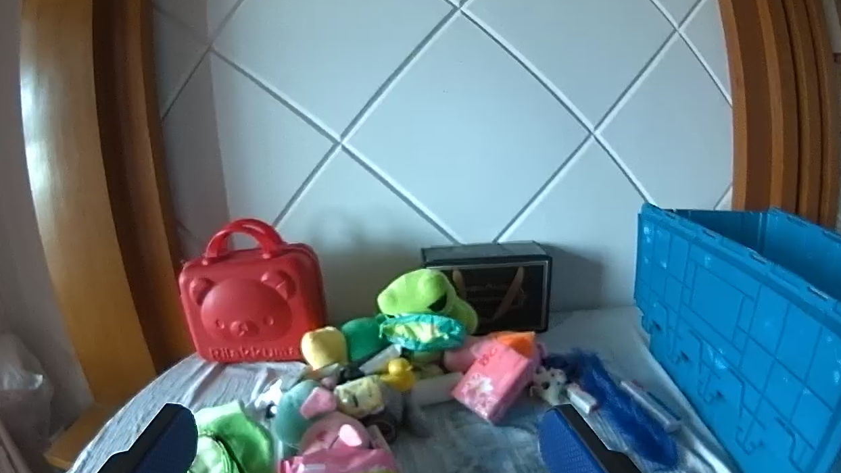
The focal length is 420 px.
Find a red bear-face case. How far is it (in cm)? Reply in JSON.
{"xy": [250, 301], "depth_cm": 79.6}
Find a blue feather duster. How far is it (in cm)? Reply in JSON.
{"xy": [625, 405], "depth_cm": 55.2}
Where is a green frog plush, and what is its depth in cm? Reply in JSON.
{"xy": [426, 301], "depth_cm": 71.2}
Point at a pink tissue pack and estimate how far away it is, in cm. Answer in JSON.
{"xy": [493, 378], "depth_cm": 61.6}
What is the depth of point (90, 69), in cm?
72.2
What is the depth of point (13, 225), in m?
1.052
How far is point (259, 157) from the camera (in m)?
0.938
